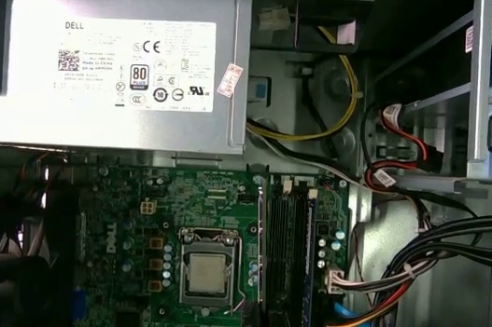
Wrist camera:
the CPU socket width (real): 4.5 centimeters
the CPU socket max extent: 6.5 centimeters
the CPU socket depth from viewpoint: 31.0 centimeters
